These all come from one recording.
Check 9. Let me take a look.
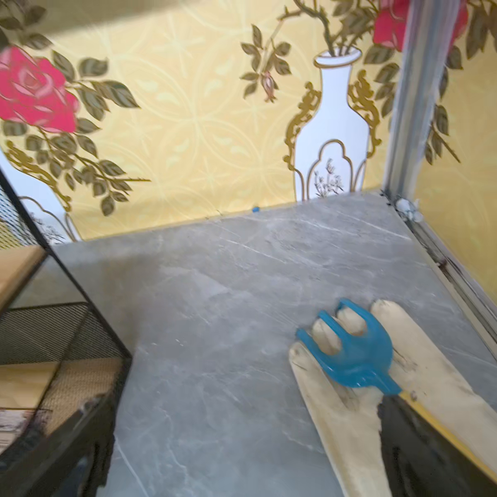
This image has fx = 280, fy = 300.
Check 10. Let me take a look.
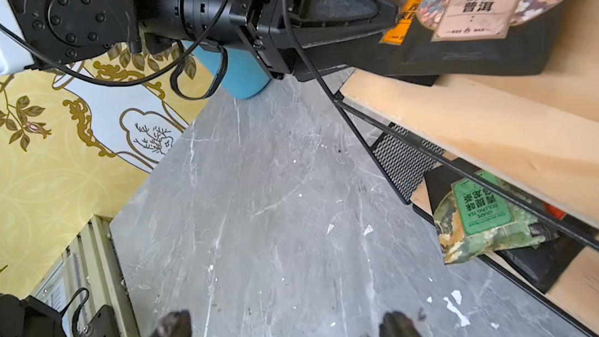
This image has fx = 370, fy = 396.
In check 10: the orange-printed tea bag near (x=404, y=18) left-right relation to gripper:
Right
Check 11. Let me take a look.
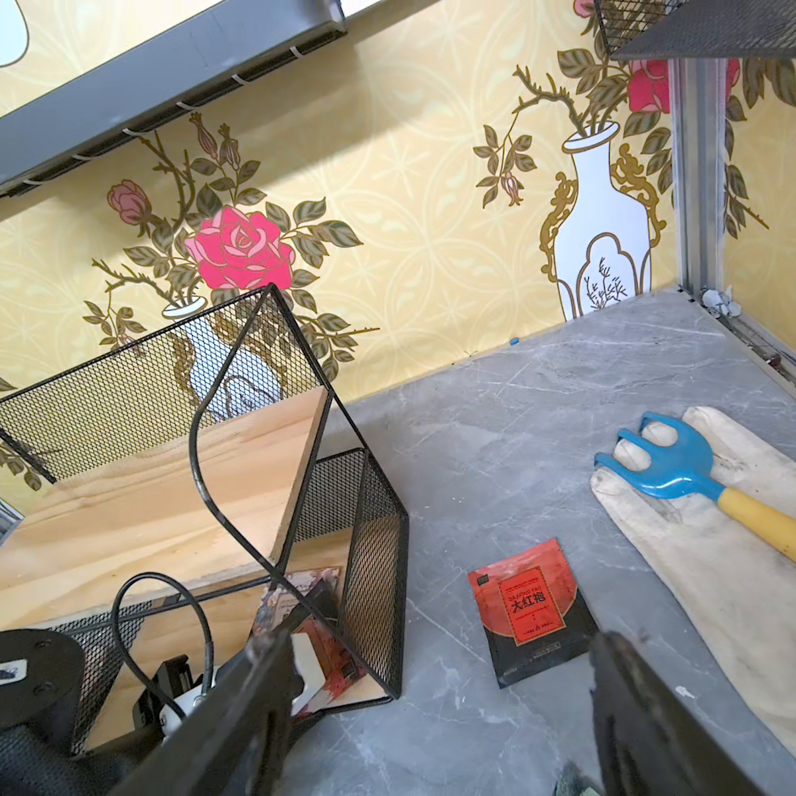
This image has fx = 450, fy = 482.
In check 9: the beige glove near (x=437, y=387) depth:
10 in
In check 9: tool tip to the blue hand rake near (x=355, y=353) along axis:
5 in
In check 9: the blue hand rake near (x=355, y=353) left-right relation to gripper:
Right
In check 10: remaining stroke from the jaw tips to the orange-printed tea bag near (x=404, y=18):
6 in
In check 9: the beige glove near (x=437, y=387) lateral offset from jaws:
7 in to the right
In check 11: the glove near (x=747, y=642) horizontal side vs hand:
Right
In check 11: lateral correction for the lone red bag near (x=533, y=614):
3 in to the right
